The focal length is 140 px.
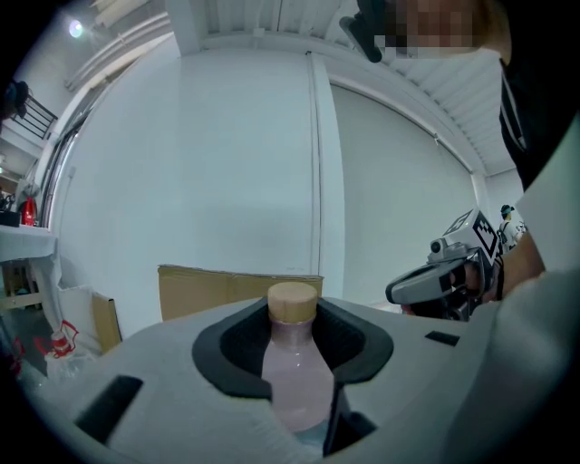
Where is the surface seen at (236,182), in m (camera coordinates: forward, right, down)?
(0.494, -0.211, -0.185)

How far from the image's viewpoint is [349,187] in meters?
0.777

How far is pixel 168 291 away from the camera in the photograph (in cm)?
38.5

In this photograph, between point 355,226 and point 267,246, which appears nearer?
point 267,246

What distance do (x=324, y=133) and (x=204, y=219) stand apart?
639mm

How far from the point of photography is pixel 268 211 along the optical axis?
0.501 m

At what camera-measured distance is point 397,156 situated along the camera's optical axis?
2.940ft

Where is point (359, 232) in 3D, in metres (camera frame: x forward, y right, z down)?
(0.754, 0.404, 0.013)

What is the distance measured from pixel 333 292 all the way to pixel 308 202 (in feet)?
1.170

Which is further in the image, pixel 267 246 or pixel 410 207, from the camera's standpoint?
pixel 410 207

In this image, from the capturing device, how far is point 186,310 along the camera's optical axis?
0.386 meters

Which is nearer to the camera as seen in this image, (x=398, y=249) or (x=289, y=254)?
(x=289, y=254)

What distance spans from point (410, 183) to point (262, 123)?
1.175 m

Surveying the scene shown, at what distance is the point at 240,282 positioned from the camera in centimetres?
42.7

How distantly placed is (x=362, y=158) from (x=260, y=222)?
84.2cm

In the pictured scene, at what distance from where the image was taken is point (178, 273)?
15.80 inches

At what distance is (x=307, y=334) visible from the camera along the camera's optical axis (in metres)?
0.094
